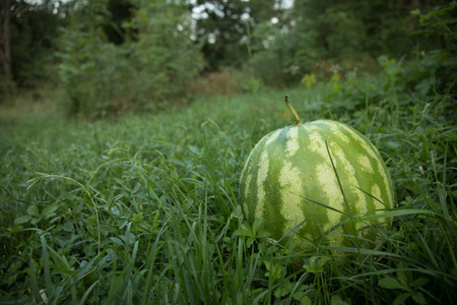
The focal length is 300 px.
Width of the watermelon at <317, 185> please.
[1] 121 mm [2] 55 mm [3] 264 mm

3

